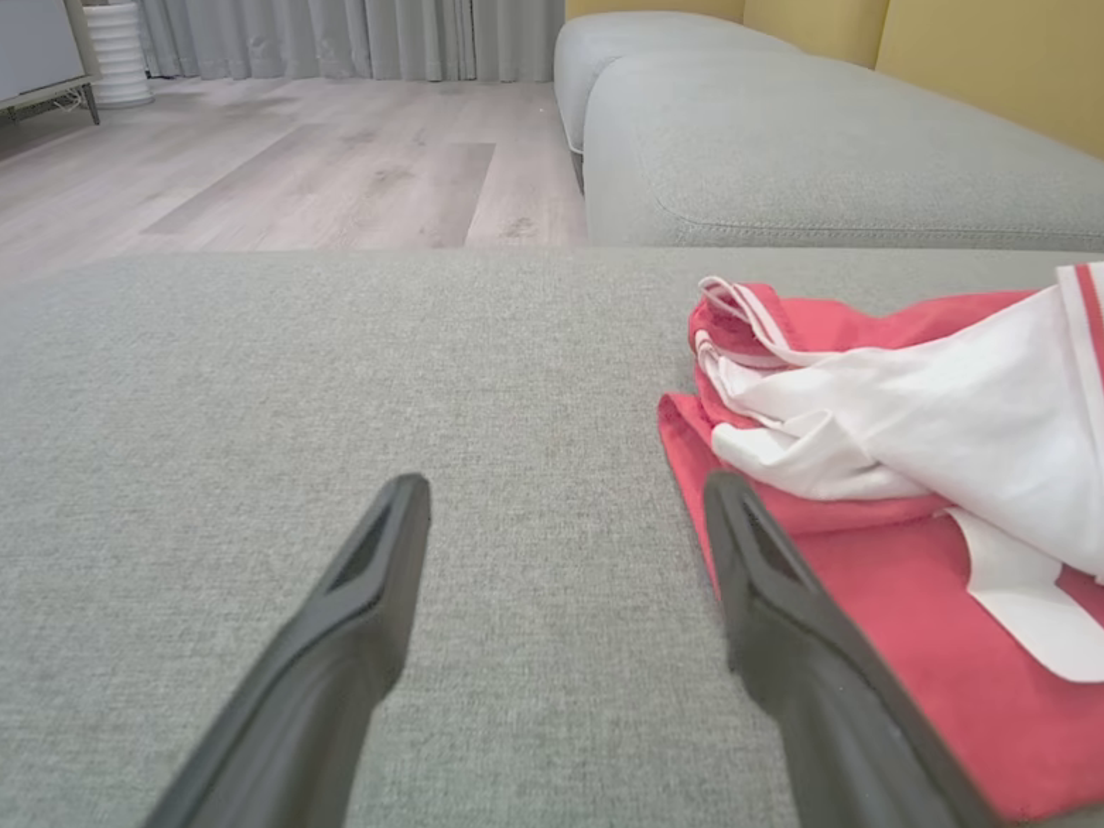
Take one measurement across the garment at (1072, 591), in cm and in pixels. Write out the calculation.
Real size: about 12.8 cm
Opposite edges: (1051, 287), (1087, 803)
Size in the image = sqrt((1087 - 1051)^2 + (803 - 287)^2) = 517 px
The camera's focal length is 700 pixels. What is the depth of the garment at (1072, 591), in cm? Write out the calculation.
Distance = focal length * real size / size in the image = 700 * 12.8 / 517 = 17.3 cm
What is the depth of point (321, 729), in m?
0.068
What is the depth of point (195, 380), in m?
0.273
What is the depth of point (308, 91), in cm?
307.6
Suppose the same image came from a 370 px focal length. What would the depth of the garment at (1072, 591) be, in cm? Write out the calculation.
Distance = focal length * real size / size in the image = 370 * 12.8 / 517 = 9.2 cm
